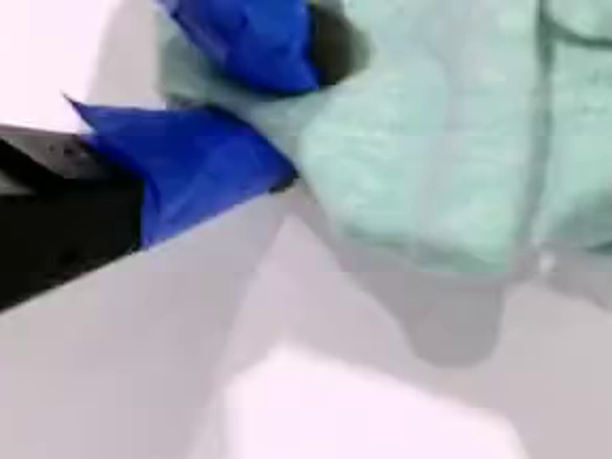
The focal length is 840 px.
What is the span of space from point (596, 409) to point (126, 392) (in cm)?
6.1

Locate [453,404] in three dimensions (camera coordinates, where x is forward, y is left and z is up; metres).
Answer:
(0.083, -0.015, -0.017)

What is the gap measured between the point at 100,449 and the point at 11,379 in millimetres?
20

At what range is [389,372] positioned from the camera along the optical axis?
8.7cm

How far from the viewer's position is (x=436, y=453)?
0.085m

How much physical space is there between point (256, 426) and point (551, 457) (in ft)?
0.116

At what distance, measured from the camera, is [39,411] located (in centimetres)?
12.1

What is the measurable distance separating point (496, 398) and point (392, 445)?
13 mm

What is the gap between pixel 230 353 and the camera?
0.326 ft

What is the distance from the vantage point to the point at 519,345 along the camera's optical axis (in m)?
0.078

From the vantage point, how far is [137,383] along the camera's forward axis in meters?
0.109

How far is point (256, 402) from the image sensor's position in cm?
9.8

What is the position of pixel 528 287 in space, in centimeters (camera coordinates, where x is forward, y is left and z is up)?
(7.7, -2.1, -0.5)

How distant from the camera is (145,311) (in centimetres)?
10.7

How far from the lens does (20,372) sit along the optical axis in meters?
0.123

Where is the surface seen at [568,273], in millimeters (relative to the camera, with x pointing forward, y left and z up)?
(75, -24, -4)
